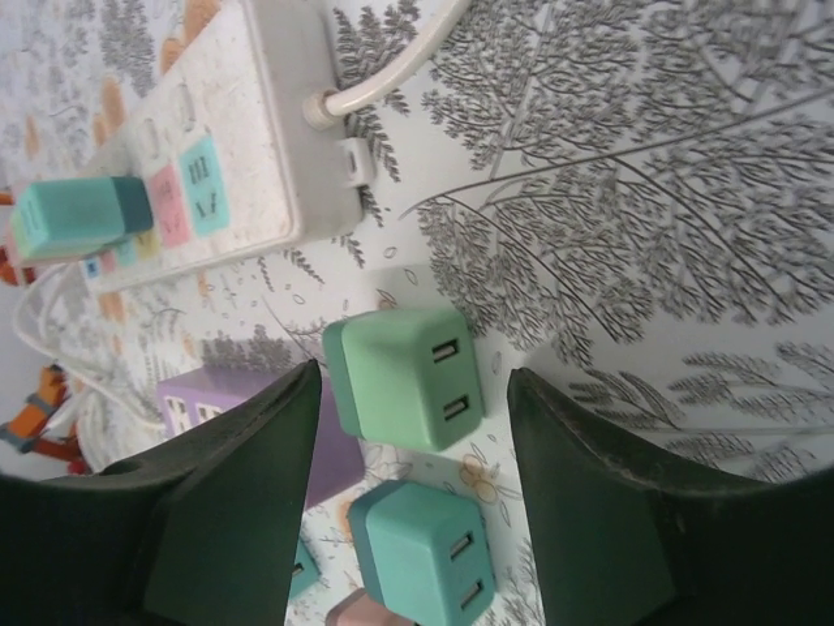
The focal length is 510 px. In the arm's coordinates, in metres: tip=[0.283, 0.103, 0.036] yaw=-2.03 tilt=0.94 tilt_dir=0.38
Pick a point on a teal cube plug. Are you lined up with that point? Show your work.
Teal cube plug: at (424, 527)
Where the gripper would land if lowered vertically: (413, 376)
Error right in the picture ≈ 0.002 m
Error up in the picture ≈ -0.053 m
Picture right, in the arm's axes = (cos(yaw), sin(yaw)) = (cos(-2.03), sin(-2.03)) = (-0.443, -0.896)
Picture up, in the arm's axes = (-sin(yaw), cos(yaw)) = (0.896, -0.443)
Move = error right · picture right + error up · picture up = 0.002 · (-0.443, -0.896) + (-0.053) · (0.896, -0.443) = (-0.048, 0.022) m
Target = tip + move = (0.283, 0.103) + (-0.048, 0.022) = (0.235, 0.125) m
Distance to move = √((-0.048)² + 0.022²) = 0.053 m
Lined up (within 0.02 m)? 0.053 ≥ 0.02, so no
